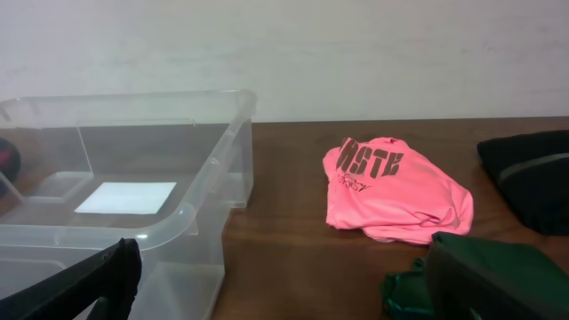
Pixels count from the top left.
Operator: Which half of the photo could be discarded by mistake without losing the part of the container at (139, 139), left or right?
Robot: right
Operator: If the image were flipped top to bottom before planning, on which side, left or right, would the container at (139, 139) appear?
Robot: left
